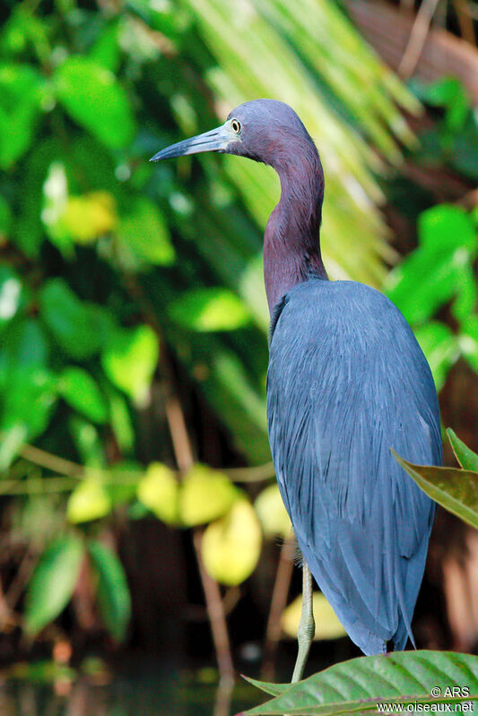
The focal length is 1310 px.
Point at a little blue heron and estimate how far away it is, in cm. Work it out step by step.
Location: (335, 400)
Opposite edges: (268, 99), (394, 646)
Size in pixels = sqrt((394 - 268)^2 + (646 - 99)^2) = 561 px
Real size: about 41.0 cm
Distance from the camera = focal length * real size / size in pixels = 1310 * 41.0 / 561 = 95.7 cm
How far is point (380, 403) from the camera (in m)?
0.931
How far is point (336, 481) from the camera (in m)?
0.943
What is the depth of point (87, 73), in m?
1.397
